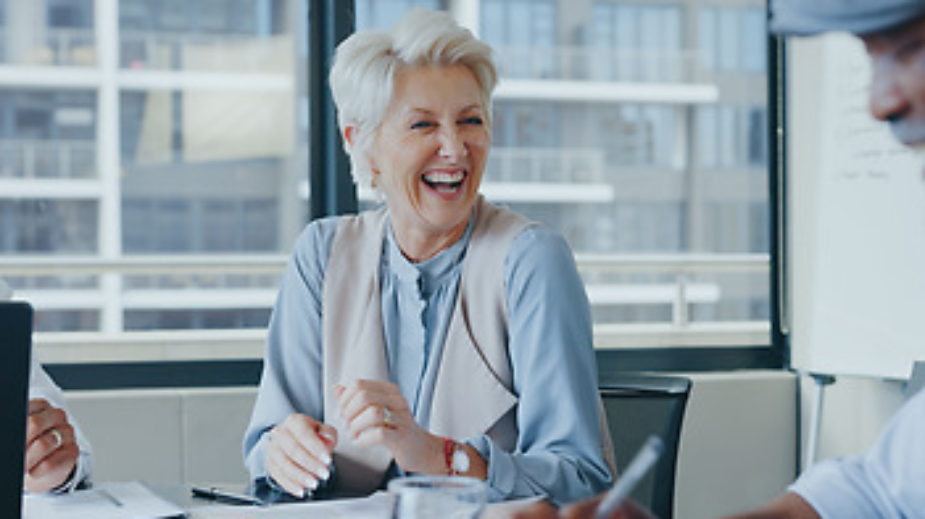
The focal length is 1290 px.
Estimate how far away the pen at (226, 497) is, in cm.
193.1
